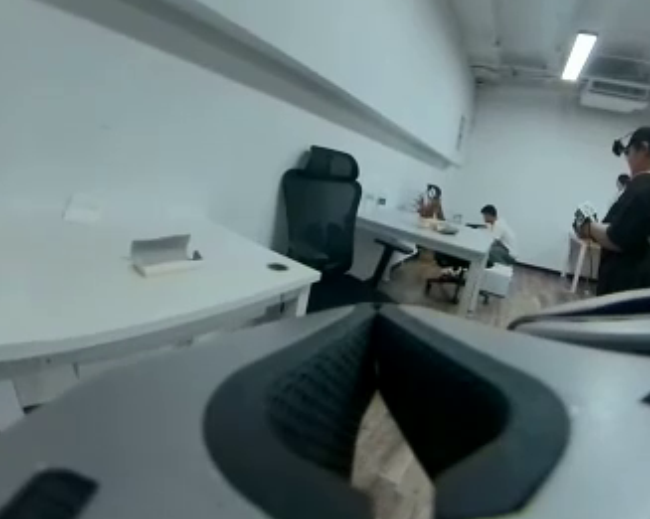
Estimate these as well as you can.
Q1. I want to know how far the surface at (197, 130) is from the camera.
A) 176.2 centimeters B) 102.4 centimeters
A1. B) 102.4 centimeters

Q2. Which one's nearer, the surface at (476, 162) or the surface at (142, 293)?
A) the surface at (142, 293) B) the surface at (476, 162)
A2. A) the surface at (142, 293)

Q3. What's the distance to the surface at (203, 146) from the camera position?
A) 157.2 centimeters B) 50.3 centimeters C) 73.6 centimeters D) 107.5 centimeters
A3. D) 107.5 centimeters

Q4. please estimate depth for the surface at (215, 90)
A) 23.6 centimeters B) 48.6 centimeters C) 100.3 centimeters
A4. C) 100.3 centimeters

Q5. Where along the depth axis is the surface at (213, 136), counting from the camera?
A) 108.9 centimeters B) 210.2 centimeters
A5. A) 108.9 centimeters

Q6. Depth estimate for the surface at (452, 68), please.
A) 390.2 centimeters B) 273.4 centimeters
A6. B) 273.4 centimeters

